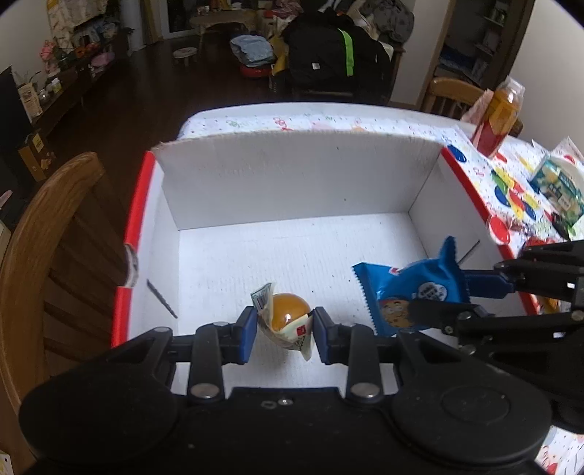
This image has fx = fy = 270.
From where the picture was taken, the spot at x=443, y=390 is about 5.4 cm away.
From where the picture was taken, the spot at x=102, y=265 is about 43.6 cm away.
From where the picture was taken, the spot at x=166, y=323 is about 19.6 cm away.
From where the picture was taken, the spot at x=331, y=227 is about 29.5 cm away.
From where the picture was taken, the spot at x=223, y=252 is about 26.8 cm away.
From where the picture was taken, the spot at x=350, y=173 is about 25.5 cm away.
